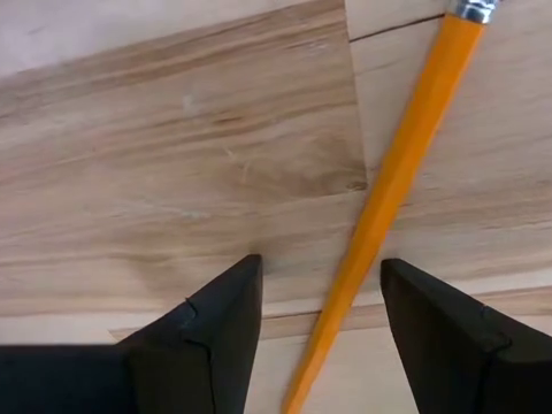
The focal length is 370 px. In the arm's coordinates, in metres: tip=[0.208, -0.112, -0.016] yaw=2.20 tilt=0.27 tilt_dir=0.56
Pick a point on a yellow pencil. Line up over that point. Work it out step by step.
Yellow pencil: pixel (347, 281)
Spot straight below the gripper: (330, 275)
Error right in the picture ~ 0.005 m
Error up in the picture ~ 0.003 m
Picture right, in the arm's axes = (cos(yaw), sin(yaw)) = (cos(2.20), sin(2.20)) = (-0.589, 0.808)
Picture up, in the arm's axes = (-sin(yaw), cos(yaw)) = (-0.808, -0.589)
Move = error right * picture right + error up * picture up = 0.005 * (-0.589, 0.808) + 0.003 * (-0.808, -0.589) = (-0.005, 0.002) m
New position = tip + move = (0.208, -0.112) + (-0.005, 0.002) = (0.203, -0.110) m
Length of the move = sqrt((-0.005)**2 + 0.002**2) = 0.005 m
Lined up already (within 0.02 m)? 0.005 < 0.02, so yes
